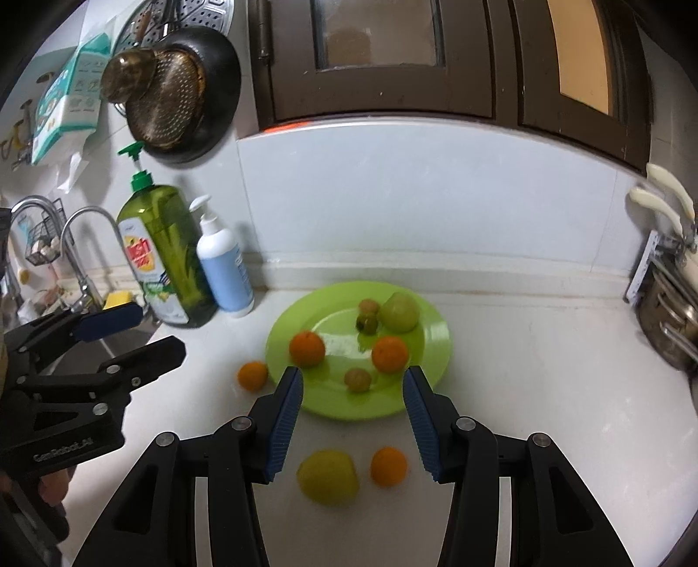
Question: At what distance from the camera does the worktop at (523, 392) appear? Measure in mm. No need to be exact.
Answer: Approx. 249 mm.

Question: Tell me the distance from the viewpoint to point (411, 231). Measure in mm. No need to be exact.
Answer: Approx. 367 mm.

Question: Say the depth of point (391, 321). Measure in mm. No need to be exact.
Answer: Approx. 319 mm.

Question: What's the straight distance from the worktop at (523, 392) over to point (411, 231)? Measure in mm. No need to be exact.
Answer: Approx. 259 mm.

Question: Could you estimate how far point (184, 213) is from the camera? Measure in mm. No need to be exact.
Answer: Approx. 309 mm.

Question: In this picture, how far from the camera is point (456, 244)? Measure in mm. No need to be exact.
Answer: Approx. 368 mm.

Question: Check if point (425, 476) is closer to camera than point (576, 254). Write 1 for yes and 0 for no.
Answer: 1

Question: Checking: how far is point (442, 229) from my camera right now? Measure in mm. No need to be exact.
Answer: Approx. 358 mm.

